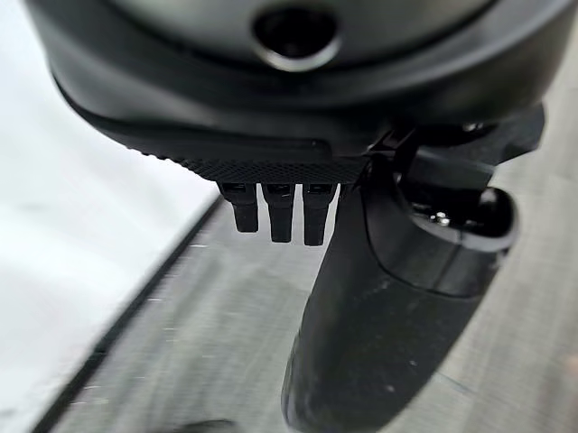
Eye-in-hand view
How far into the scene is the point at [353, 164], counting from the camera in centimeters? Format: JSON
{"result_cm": 7.5}
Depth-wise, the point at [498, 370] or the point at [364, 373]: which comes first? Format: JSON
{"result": "point at [364, 373]"}
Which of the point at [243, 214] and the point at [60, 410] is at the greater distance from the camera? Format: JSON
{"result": "point at [60, 410]"}
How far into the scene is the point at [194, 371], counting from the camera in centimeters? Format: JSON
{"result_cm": 50.6}
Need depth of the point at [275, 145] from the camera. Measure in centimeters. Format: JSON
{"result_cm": 6.2}
